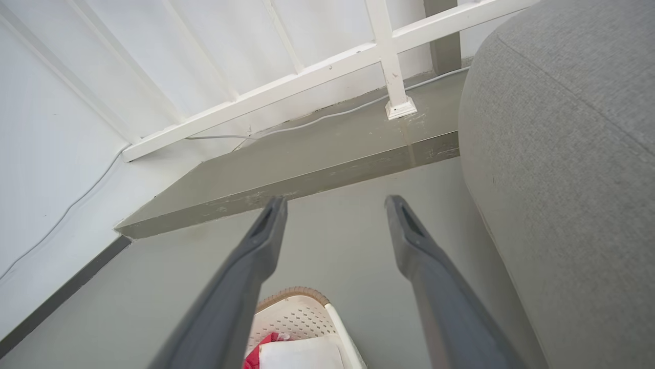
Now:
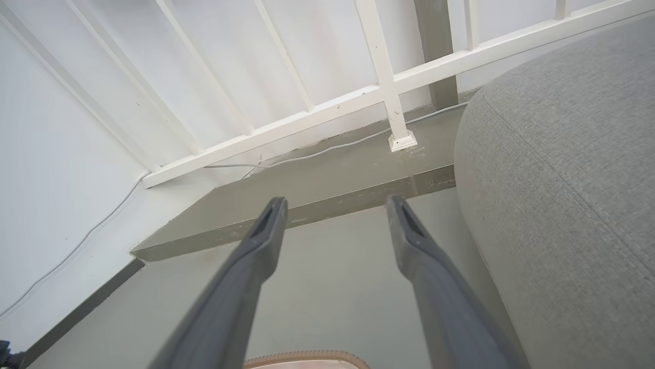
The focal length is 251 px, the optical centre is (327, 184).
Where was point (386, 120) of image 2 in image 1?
[383, 87]
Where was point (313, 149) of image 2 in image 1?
[305, 119]
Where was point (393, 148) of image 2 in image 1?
[390, 116]
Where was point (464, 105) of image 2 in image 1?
[469, 67]
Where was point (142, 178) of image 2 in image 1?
[122, 151]
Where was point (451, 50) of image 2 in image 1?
[456, 4]
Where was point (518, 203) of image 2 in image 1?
[542, 155]
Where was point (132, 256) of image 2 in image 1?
[117, 233]
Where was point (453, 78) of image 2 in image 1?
[457, 36]
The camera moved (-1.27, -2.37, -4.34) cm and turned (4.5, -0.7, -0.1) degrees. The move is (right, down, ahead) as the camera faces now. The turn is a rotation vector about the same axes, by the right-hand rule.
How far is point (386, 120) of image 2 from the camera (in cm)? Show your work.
Same point in image 1: (383, 87)
Lens distortion: small
Corrected for the turn = (383, 87) rotated by (-4.5, 0.7, 0.1) degrees = (385, 109)
Shift in y = 109 - 120 = -11 px
Pixels from centre = 109 - 184 = -75 px
Depth = (focal length * move down - pixels from centre * move ahead) / shift = (251 * (-2.37) - (-75) * (-4.34)) / (-11) = (-594.87 - 325.5) / (-11) = -920.37 / (-11) = 83.7 cm
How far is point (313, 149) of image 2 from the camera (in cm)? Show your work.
Same point in image 1: (305, 119)
Lens distortion: small
Corrected for the turn = (305, 119) rotated by (-4.5, 0.7, 0.1) degrees = (309, 140)
Shift in y = 140 - 149 = -9 px, too small to triangulate
Depth by eye ≈ 89.4 cm
